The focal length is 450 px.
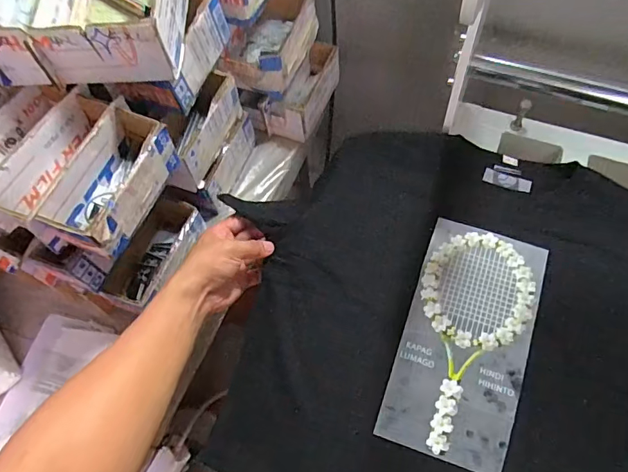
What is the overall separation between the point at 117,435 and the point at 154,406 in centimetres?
4.2

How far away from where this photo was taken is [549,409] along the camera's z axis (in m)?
0.432

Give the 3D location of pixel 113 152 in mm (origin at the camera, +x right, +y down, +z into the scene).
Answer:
(-240, -100, 559)

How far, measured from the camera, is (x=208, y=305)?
19.11 inches

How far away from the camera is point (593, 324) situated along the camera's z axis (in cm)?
46.2

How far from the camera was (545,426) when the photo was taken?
0.427 m

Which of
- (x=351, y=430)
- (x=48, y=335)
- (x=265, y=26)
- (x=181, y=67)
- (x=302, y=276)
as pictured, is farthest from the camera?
(x=265, y=26)

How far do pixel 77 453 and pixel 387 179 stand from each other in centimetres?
40.9

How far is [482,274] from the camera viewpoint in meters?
0.504

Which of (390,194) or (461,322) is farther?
(390,194)

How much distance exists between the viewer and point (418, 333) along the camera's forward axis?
479 mm

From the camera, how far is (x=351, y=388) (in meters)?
0.460

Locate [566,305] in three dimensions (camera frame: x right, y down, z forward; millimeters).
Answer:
(272, 74, 476)

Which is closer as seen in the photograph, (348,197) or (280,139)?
(348,197)

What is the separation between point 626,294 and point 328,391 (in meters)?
0.336

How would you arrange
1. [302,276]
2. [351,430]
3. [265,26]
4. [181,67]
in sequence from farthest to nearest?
1. [265,26]
2. [181,67]
3. [302,276]
4. [351,430]

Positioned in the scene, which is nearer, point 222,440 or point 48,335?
point 222,440

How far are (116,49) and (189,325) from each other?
0.301 metres

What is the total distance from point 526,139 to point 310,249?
435 millimetres

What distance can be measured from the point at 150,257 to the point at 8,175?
229 mm

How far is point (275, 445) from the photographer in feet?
1.449

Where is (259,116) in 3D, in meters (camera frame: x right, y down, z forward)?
(-0.088, -0.193, 0.746)

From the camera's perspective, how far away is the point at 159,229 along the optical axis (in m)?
0.703
